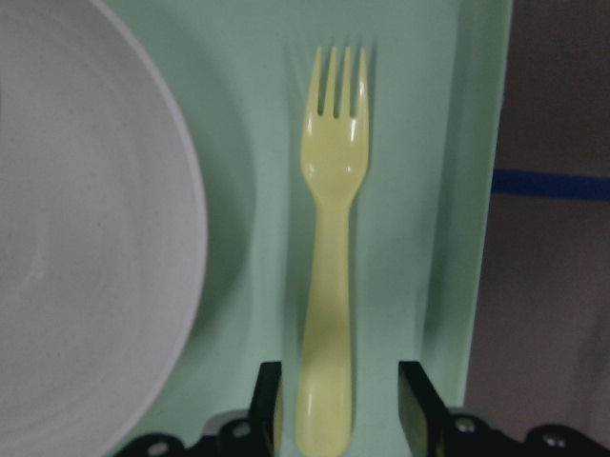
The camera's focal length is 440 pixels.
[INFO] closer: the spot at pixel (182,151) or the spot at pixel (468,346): spot at pixel (182,151)
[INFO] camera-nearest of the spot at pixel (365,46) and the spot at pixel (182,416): spot at pixel (182,416)
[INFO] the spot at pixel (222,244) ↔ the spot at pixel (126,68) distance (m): 0.070
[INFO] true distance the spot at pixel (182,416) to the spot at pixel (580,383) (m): 0.167
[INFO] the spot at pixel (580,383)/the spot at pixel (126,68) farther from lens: spot at pixel (580,383)
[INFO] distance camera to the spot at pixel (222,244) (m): 0.171
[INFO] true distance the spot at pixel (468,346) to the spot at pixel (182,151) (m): 0.133
